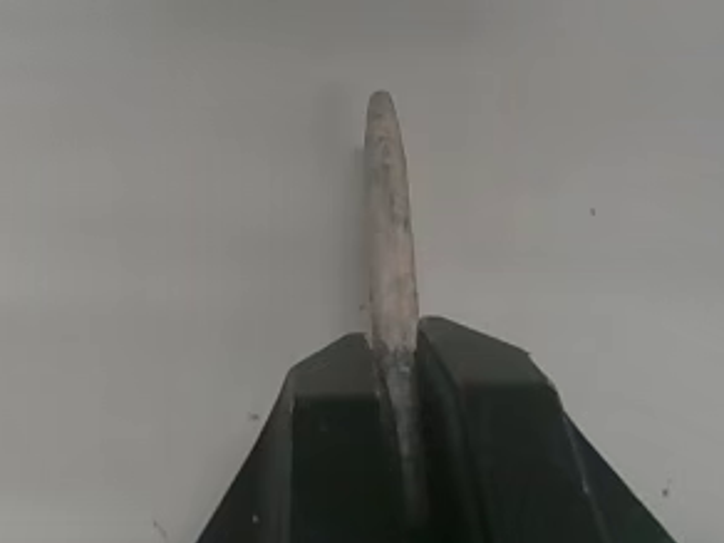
**What's the z-distance of the spot at (311, 221) from the camera?**
11.2 cm.

**How much farther from the viewer is the spot at (6, 484) than the spot at (512, 484)?**
3.0 cm.

**Tell me if the spot at (182, 303) is nearer to the camera than 4.9 cm.**
No.

**Range to the spot at (296, 246)?**
11.0 cm.

**What is the depth value of the spot at (55, 395)?**
10.2 cm.

**What's the range from the camera to the spot at (122, 338)?**
10.6 cm.

